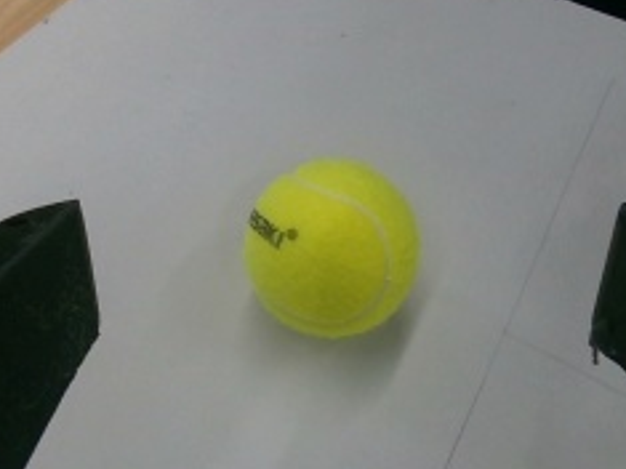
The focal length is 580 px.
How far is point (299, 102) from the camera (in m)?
0.309
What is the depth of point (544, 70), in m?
0.335
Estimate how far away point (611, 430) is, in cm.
22.7
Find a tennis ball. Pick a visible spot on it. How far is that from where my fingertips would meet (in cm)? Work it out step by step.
Where the fingertips would meet: at (333, 254), depth ~ 10.8 cm
Tennis ball: at (331, 249), depth ~ 19.1 cm
Forward = object depth - fingertip depth = 19.1 - 10.8 = 8.3 cm
Right of the fingertips ~ 0.3 cm
Down from the fingertips ~ -0.6 cm
Total distance = sqrt(forward**2 + right**2 + down**2) = sqrt(8.3**2 + 0.3**2 + (-0.6)**2) = 8.3 cm
